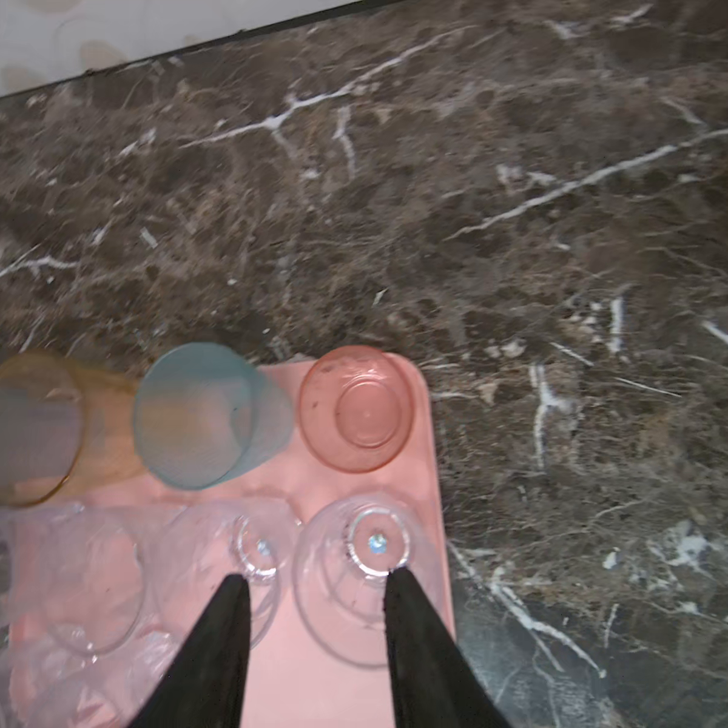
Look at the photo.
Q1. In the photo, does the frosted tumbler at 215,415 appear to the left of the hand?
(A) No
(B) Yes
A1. (B)

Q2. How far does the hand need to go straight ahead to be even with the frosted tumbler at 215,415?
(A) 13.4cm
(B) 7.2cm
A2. (A)

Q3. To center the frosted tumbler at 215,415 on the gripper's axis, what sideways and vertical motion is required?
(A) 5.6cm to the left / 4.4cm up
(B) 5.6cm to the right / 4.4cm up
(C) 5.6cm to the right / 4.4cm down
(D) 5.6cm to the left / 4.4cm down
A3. (D)

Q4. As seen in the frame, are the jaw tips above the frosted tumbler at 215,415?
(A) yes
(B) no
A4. (B)

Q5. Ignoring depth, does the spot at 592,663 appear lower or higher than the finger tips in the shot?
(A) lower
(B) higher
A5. (A)

